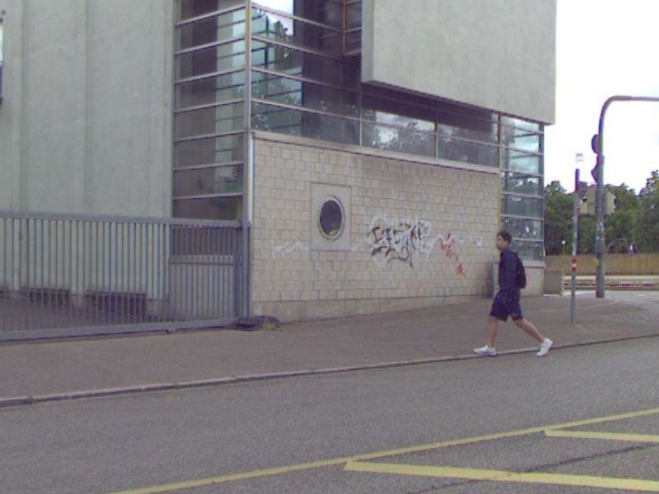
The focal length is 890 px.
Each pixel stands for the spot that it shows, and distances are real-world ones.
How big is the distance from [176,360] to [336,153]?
358 inches

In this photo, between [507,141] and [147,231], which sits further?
[507,141]

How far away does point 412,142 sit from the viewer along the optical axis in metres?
22.4

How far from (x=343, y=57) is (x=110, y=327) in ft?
27.4

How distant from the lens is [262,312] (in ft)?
55.3

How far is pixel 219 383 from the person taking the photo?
32.6 ft

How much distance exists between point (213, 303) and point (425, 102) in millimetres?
7863

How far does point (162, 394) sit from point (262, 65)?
1013 cm

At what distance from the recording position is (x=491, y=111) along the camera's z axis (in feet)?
81.2

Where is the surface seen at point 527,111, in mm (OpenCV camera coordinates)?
(5125, -3401, 23845)

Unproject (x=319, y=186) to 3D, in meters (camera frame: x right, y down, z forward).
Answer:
(-0.24, -1.25, 19.22)

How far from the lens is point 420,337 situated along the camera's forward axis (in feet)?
48.3

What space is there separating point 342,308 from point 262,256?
2.39 meters

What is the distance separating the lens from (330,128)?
65.7ft

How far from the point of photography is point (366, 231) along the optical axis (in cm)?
2046

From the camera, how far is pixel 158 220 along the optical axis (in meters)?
18.8

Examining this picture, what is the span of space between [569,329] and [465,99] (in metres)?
7.57

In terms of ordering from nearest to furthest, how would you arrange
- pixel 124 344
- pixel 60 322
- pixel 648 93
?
pixel 124 344 < pixel 60 322 < pixel 648 93

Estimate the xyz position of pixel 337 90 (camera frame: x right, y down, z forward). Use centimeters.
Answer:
(15, -335, 2001)

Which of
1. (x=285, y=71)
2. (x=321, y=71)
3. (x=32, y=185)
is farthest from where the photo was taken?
(x=32, y=185)

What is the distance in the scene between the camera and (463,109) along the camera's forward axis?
23591 millimetres

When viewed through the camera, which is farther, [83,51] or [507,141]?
[507,141]

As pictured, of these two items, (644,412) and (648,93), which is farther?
(648,93)
